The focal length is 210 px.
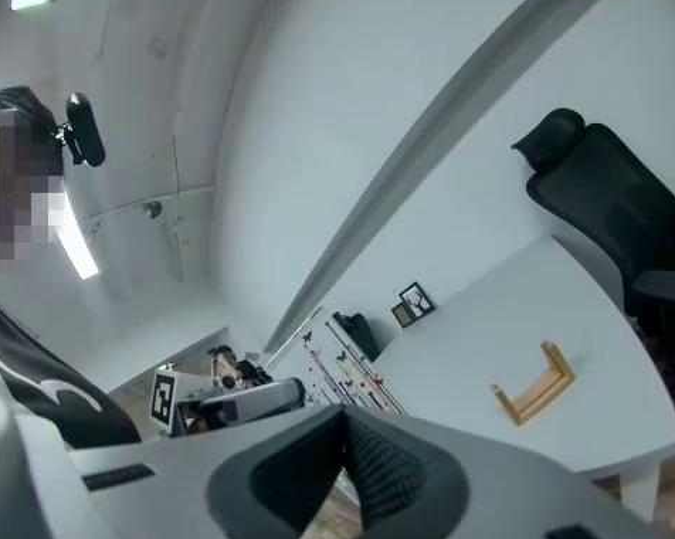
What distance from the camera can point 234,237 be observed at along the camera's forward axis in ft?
7.072

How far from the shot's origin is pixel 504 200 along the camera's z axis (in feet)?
2.583

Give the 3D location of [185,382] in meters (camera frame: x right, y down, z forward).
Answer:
(-0.167, 0.114, 0.186)

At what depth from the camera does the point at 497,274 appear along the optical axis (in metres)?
0.777

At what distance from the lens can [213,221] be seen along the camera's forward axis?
2413 mm

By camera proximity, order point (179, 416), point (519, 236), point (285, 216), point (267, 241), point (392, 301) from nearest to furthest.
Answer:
point (179, 416) → point (519, 236) → point (392, 301) → point (285, 216) → point (267, 241)

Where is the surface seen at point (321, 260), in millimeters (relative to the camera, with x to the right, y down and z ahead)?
(-112, -64, 1478)

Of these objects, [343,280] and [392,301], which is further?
[343,280]

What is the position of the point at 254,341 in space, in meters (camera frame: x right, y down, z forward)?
(-1.180, 0.976, 2.819)

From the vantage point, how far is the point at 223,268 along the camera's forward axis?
263.4 centimetres

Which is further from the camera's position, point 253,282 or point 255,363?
point 255,363

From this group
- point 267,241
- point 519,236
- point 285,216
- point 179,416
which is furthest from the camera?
point 267,241

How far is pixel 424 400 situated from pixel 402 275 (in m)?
0.905

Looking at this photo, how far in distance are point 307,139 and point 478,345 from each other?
4.371 feet

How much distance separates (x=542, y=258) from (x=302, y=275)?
142.8 centimetres

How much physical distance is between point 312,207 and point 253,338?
7.338ft

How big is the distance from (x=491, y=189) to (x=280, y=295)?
5.724ft

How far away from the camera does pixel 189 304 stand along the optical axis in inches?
108.31

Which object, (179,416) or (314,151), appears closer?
(179,416)

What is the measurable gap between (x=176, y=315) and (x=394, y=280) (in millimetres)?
2930

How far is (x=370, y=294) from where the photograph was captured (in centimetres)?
143.7

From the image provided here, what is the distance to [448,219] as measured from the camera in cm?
97.8

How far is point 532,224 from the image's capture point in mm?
728
